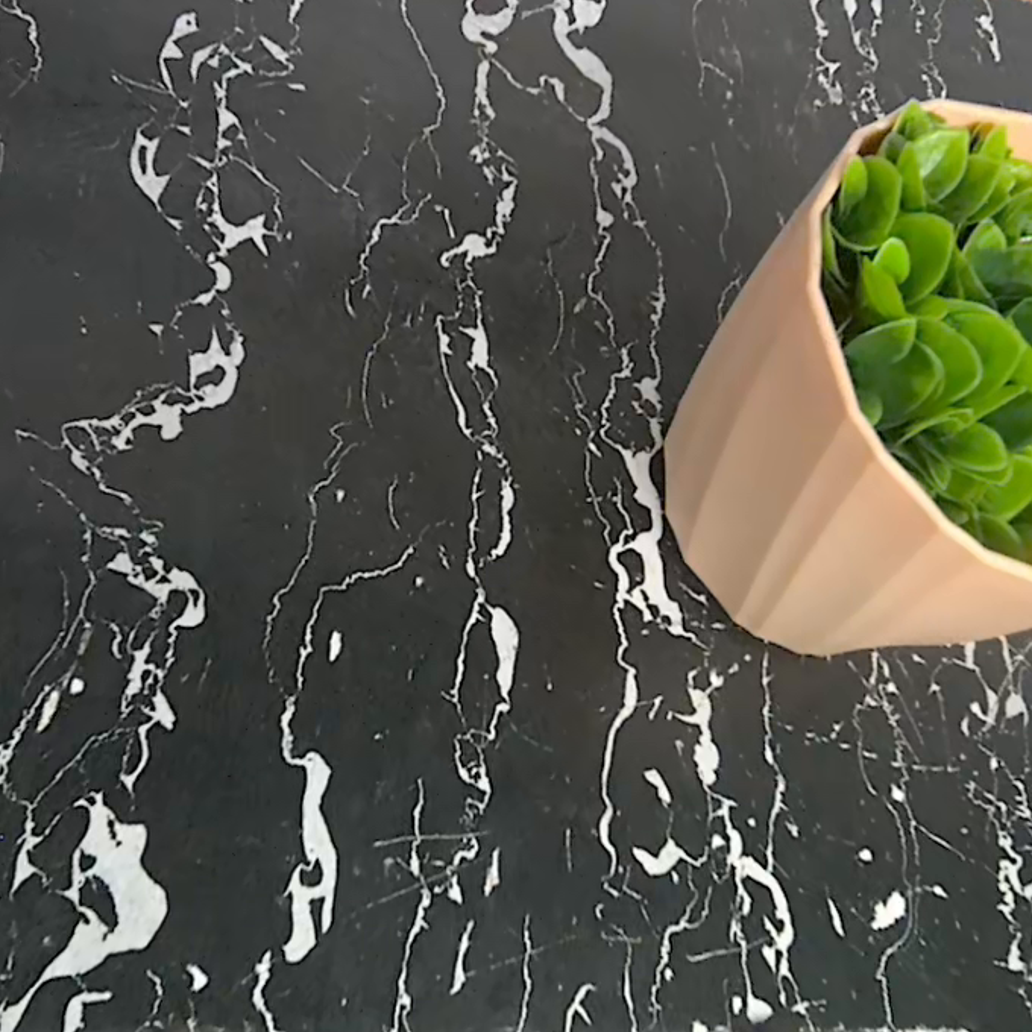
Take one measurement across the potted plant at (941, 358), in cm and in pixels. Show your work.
Real size: about 12.6 cm
Opposite edges: (889, 117), (1001, 633)
Size in pixels = sqrt((1001 - 889)^2 + (633 - 117)^2) = 528 px
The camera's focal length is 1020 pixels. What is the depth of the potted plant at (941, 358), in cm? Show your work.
Depth = focal length * real size / size in pixels = 1020 * 12.6 / 528 = 24.3 cm
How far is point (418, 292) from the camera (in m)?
0.35
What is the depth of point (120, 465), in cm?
30.6
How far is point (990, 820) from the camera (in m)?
0.35
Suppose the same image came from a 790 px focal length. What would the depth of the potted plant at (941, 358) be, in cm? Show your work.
Depth = focal length * real size / size in pixels = 790 * 12.6 / 528 = 18.9 cm
